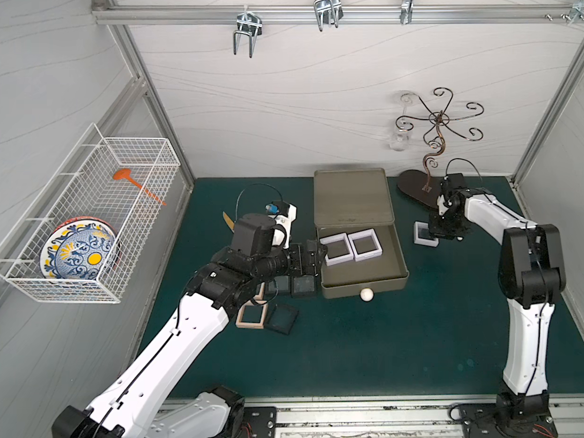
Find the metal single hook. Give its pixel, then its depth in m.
(405, 16), 0.792 m
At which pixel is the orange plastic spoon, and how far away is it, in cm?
(123, 174), 79.9 cm
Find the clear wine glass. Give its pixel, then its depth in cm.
(405, 100), 97.4 cm
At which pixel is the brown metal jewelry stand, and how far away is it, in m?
(424, 188), 1.187 m
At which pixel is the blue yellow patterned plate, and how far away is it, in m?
(77, 247), 0.633 m
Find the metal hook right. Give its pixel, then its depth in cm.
(578, 7), 78.0 cm
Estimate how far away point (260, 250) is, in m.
0.573
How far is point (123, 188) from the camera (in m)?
0.777
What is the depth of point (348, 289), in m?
0.769
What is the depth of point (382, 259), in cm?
86.5
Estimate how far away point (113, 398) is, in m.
0.404
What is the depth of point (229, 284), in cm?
51.6
